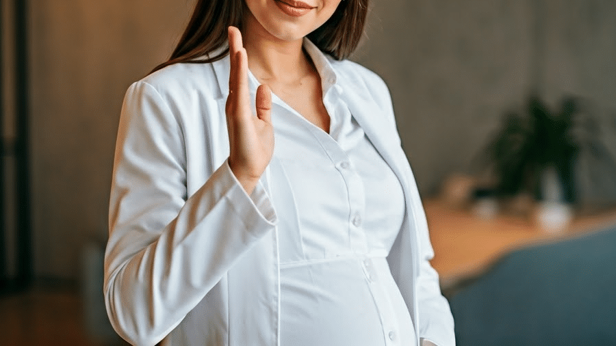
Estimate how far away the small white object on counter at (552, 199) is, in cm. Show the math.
Edge pixels: (542, 171), (565, 229)
Physical size ≈ 24.2 cm
Apparent size = √((565 - 542)² + (229 - 171)²) = 62 px
Focal length ≈ 1030 px
Distance from the camera = focal length × physical size / apparent size = 1030 × 24.2 / 62 = 402.0 cm
